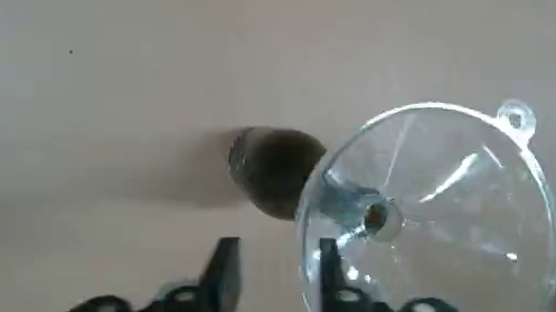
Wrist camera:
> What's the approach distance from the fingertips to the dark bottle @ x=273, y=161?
22.6 cm
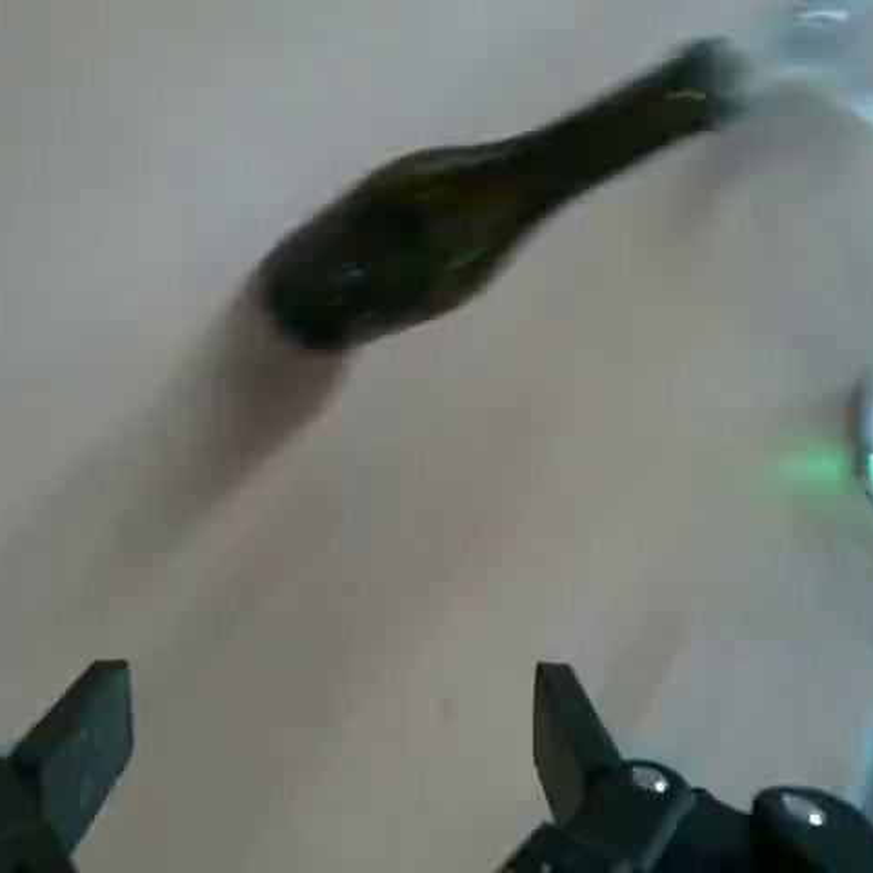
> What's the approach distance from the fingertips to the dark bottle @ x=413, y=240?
20.5 cm
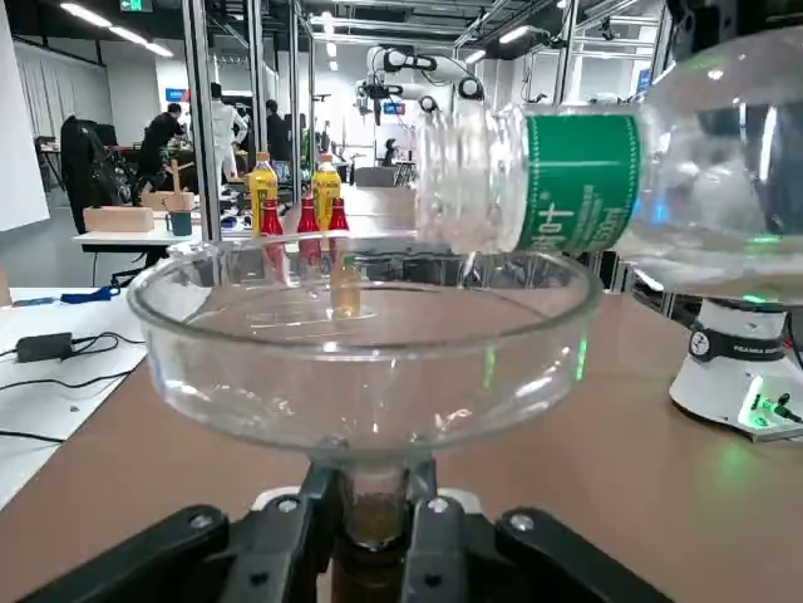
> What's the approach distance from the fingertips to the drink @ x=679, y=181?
2.6 cm
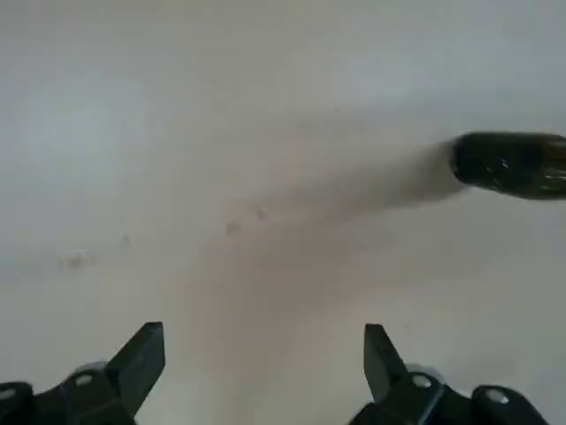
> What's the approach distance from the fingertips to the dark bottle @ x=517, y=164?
29.0 cm
